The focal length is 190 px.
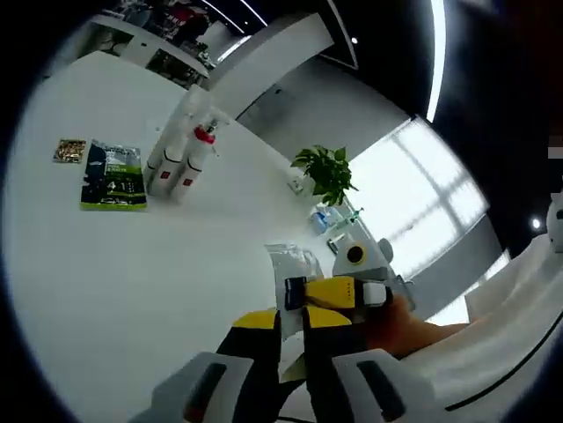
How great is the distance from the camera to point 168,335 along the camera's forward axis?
0.153 meters

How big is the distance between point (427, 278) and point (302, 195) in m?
2.037

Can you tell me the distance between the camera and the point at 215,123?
253 millimetres

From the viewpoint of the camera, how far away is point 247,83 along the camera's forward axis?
2.035 m

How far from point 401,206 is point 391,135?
103.6 centimetres

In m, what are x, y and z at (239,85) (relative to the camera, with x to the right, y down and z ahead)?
(-0.705, -1.942, 2.006)

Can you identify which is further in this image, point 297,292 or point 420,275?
point 420,275

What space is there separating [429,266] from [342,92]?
288.6 centimetres

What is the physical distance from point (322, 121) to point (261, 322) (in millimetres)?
2979

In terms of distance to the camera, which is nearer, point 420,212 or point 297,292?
point 297,292

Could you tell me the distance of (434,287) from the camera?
1.750 metres

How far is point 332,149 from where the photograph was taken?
8.056 ft

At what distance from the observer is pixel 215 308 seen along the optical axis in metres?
0.236

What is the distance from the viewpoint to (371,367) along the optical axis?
0.047 metres

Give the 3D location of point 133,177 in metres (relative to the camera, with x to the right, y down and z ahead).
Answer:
(-0.261, -0.077, 0.220)

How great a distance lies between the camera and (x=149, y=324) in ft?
0.468

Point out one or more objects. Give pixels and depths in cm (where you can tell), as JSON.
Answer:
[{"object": "crumpled clear plastic bag", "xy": [295, 262]}, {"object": "white desk", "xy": [132, 273]}, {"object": "taller clear bottle", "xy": [189, 110]}, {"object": "small green potted plant", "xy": [327, 174], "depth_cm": 96.1}, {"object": "small gold-patterned sachet", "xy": [69, 150]}]

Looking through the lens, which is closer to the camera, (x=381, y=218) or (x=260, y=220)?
(x=260, y=220)
